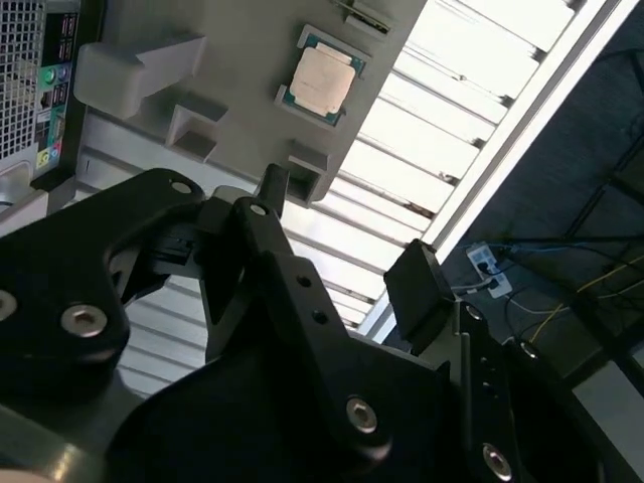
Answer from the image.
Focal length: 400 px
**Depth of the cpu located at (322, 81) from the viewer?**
0.308 metres

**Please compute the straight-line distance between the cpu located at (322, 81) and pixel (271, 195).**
0.210 metres

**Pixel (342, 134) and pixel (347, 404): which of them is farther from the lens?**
pixel (342, 134)

